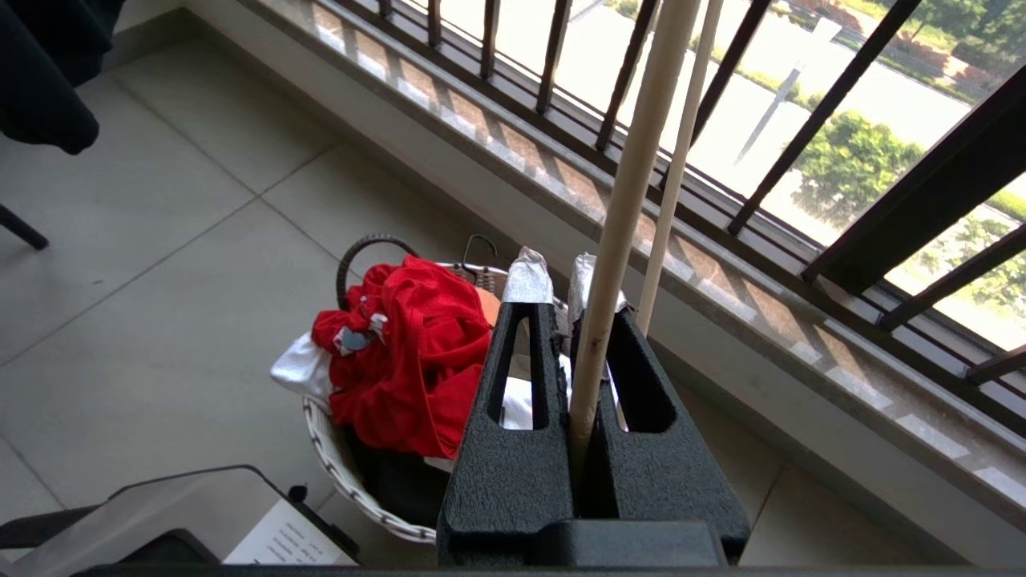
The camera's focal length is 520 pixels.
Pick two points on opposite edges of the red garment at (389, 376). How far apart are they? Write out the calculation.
Real size ~ 22.1 cm
Edges: (371, 445), (421, 259)
Apparent size = sqrt((421 - 371)**2 + (445 - 259)**2) = 193 px
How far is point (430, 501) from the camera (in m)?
0.58
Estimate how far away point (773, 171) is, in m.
0.70
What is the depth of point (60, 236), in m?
1.06
